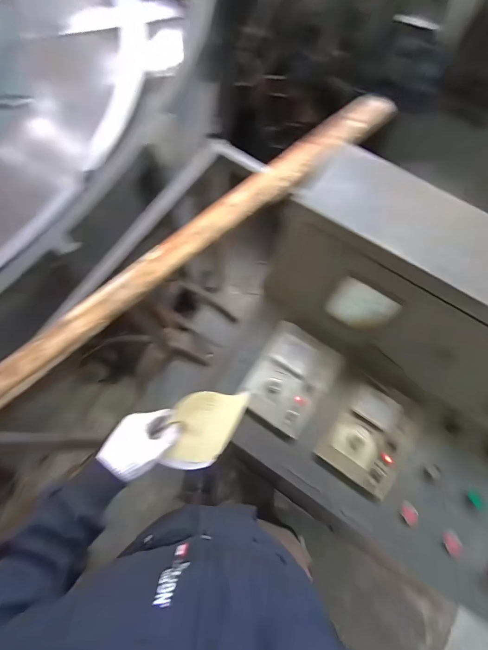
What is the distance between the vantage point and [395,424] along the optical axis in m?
0.690

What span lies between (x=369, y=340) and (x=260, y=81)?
159.7 centimetres

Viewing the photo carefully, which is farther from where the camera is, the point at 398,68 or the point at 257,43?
the point at 398,68

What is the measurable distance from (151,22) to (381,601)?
9.226 feet

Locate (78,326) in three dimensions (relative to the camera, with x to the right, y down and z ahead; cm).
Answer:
(-31.6, 0.3, 62.0)

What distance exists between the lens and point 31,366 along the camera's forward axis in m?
0.595

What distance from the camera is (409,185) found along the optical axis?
718mm

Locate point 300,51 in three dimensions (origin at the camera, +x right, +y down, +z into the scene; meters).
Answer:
(0.267, -1.287, 1.531)

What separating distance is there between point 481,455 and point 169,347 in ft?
3.752

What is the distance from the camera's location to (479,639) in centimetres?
150.0

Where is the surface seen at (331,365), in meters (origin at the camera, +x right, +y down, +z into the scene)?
(0.194, 0.090, 0.722)

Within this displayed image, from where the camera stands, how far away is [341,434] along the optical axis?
68.5 cm

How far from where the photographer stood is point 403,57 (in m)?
1.701

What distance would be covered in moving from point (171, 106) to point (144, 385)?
1.310 metres

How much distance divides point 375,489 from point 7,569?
2.020ft

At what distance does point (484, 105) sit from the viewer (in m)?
1.678

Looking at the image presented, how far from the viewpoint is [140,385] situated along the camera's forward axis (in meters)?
1.826

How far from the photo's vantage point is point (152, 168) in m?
1.092

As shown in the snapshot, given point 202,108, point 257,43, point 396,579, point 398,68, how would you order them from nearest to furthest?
point 396,579, point 202,108, point 257,43, point 398,68

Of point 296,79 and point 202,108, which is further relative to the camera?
point 296,79

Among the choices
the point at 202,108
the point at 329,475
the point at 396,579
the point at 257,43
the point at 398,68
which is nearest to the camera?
the point at 329,475

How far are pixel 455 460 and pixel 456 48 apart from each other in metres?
1.963
